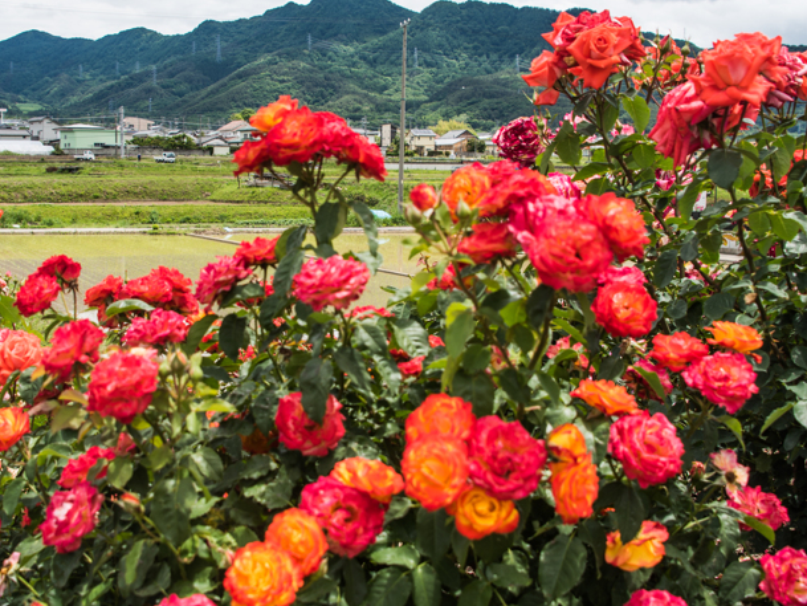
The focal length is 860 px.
longest extent of the cluster of roses at pixel (534, 222) - 10in
